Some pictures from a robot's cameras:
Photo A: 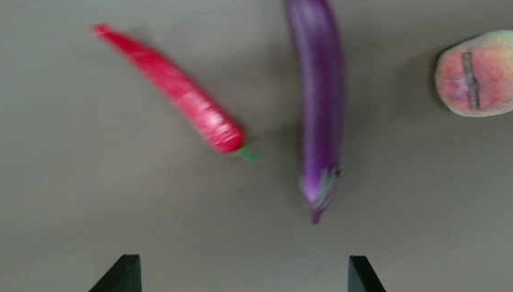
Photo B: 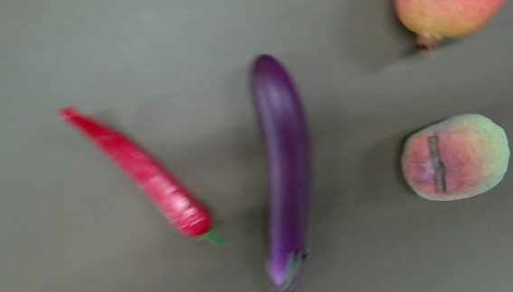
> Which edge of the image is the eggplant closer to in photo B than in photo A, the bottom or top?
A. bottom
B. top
A
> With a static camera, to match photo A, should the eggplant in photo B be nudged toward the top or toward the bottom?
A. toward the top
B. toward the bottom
A
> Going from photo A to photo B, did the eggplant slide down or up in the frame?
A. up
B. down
B
